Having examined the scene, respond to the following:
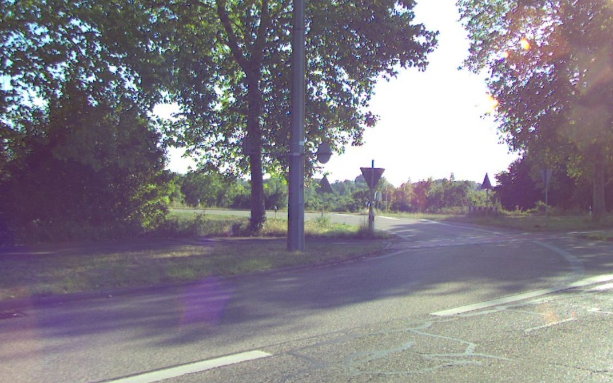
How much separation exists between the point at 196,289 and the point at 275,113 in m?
11.9

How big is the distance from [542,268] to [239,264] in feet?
21.5

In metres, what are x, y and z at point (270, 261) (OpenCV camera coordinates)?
(-0.82, 1.51, 12.69)

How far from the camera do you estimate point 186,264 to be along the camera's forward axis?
11860 millimetres

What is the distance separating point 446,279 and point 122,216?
1450cm

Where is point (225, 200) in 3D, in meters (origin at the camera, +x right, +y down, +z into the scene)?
(-8.89, 0.96, 61.43)

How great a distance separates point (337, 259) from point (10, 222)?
11.6m

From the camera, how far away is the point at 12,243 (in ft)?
51.2

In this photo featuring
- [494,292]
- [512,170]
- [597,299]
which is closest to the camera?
[597,299]

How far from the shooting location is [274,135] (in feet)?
70.7

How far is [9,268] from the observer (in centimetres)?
1068

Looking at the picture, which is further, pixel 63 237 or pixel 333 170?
pixel 333 170

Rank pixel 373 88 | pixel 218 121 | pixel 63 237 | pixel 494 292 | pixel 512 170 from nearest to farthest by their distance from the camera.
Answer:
pixel 494 292 < pixel 63 237 < pixel 218 121 < pixel 373 88 < pixel 512 170

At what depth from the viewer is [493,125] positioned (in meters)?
39.7

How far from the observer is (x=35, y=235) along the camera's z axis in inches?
648

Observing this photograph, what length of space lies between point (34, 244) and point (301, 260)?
7.82 meters

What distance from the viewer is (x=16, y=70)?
1283 centimetres

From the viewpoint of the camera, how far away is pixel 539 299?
28.7 feet

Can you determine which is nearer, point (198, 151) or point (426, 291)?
point (426, 291)

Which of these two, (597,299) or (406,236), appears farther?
(406,236)

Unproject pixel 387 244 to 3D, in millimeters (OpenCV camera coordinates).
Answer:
(3015, 1899, 21444)

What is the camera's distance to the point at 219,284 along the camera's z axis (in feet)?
32.7

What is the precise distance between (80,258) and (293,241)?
619cm
